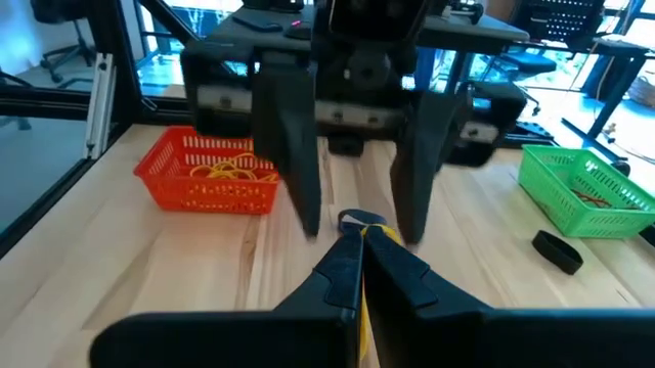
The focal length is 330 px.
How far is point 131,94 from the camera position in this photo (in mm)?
507

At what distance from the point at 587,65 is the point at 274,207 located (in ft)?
13.17

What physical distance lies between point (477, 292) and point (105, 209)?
16.12 inches

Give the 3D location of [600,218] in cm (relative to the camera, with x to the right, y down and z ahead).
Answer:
(31.4, 3.9, 38.7)

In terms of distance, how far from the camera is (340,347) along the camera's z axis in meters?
0.04

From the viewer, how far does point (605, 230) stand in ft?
1.33

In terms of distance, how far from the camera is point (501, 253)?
1.249ft

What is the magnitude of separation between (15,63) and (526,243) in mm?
3380

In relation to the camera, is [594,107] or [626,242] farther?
[594,107]

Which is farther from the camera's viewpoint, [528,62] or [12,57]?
[528,62]

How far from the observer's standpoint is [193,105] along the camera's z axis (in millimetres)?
177

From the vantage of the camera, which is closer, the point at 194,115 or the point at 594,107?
the point at 194,115

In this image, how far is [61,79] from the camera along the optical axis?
2.57 meters

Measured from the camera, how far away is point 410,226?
0.448 ft

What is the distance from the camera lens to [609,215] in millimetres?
384

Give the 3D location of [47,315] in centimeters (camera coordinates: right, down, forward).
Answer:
(-23.0, 10.5, 26.5)

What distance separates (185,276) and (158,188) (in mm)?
106
